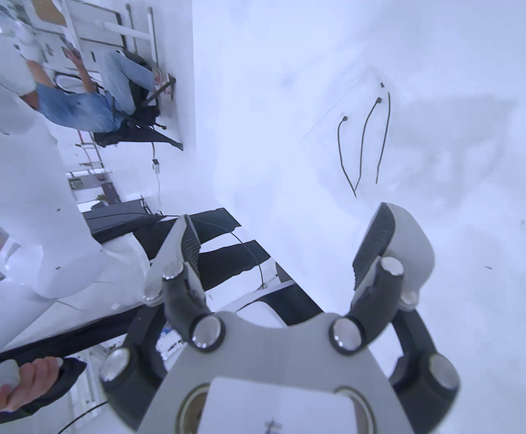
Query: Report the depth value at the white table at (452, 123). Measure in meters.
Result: 0.148
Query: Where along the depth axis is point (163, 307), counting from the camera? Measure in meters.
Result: 0.081
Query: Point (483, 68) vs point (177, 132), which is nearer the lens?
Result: point (483, 68)
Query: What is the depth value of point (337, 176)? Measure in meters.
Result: 0.228
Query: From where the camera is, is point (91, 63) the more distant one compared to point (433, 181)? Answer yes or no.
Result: yes
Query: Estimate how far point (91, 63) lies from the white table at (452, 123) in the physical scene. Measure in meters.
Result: 3.396
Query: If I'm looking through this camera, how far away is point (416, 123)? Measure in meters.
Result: 0.163
